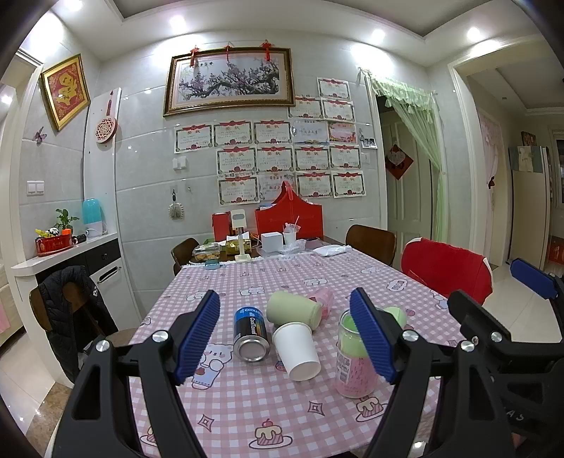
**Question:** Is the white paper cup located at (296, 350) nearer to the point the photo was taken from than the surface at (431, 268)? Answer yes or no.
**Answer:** yes

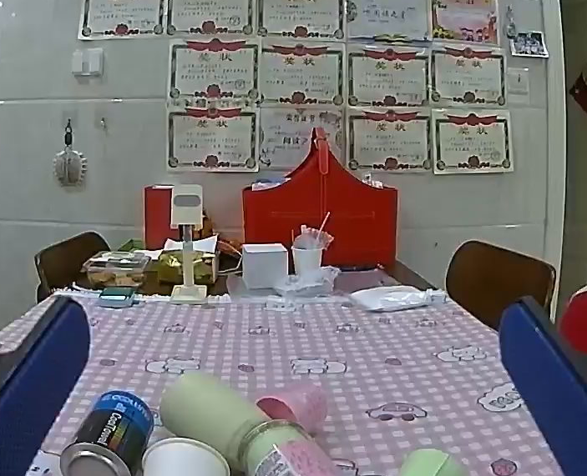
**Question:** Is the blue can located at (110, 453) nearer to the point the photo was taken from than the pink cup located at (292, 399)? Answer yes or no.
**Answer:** yes

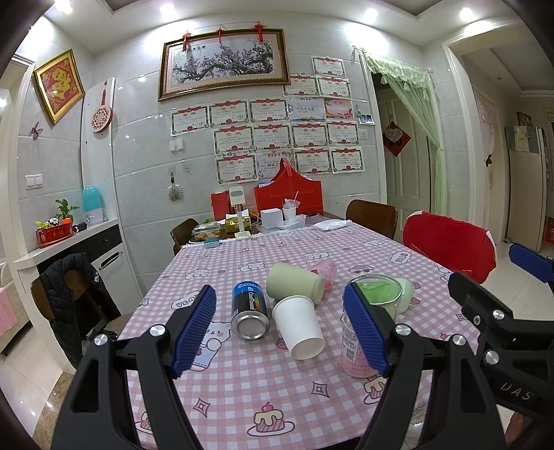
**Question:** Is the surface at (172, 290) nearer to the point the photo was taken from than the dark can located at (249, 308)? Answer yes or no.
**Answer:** no

